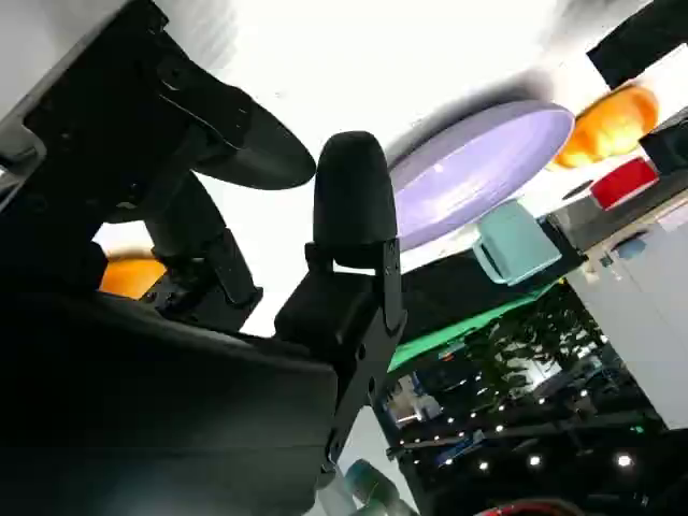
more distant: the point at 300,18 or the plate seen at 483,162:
the plate seen at 483,162
